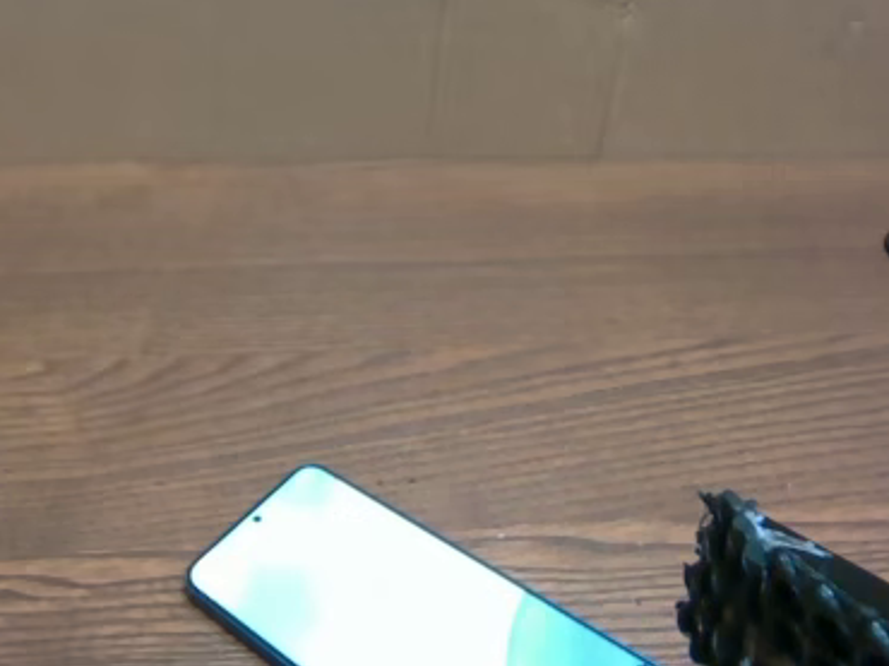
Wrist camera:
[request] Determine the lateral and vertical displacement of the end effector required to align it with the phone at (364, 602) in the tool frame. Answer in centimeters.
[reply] Go 1.0 cm to the right and 15.4 cm down.
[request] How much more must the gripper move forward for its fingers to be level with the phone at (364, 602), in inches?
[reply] I'd say 4.8 in.
